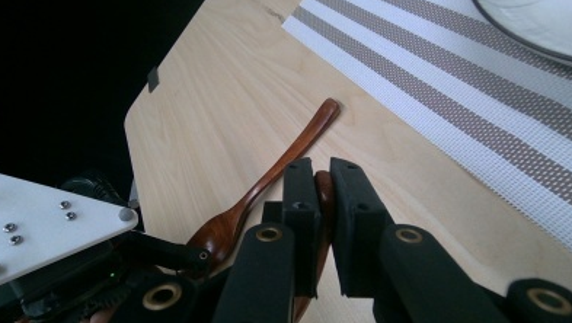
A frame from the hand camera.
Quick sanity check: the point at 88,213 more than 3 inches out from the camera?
yes
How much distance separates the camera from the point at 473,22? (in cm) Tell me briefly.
The point at 473,22 sits 19 centimeters from the camera.
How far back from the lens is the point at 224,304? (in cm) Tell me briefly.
Seen from the camera, the point at 224,304 lies at a depth of 5 centimeters.
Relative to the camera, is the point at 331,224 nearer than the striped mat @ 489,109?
yes
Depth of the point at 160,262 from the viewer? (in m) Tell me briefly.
From where the picture was taken, the point at 160,262 is about 0.21 meters away.
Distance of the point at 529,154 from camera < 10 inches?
yes
